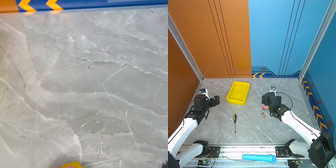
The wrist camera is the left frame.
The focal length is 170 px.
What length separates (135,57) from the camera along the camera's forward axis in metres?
0.40

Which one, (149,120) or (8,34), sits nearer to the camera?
(149,120)

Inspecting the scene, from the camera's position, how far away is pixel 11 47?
0.41 metres

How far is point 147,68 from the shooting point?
1.246ft

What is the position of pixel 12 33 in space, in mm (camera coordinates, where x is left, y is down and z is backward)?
(190, -125, -432)

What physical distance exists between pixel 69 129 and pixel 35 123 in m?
0.06

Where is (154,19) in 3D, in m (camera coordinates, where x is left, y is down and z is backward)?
(-0.193, -0.166, -0.459)

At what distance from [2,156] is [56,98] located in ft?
0.44

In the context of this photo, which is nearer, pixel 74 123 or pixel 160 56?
pixel 74 123

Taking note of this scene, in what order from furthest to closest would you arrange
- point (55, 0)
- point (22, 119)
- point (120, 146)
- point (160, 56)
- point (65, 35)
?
point (55, 0) > point (65, 35) > point (160, 56) > point (22, 119) > point (120, 146)

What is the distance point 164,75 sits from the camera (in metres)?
0.37

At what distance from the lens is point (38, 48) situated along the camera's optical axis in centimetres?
40.8

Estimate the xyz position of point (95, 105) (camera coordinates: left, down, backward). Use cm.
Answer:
(-2.2, 3.8, -33.7)

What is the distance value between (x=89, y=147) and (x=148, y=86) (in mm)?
172

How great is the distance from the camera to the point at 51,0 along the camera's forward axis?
0.48 metres

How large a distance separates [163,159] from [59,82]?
0.23m

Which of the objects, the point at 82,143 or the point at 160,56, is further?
the point at 160,56

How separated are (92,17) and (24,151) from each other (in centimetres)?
35.6

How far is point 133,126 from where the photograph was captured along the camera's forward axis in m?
0.32

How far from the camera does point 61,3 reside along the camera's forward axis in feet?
1.63

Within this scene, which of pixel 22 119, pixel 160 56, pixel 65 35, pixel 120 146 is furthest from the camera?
pixel 65 35

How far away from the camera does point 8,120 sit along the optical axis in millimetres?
321

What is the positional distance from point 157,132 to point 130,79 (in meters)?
0.11
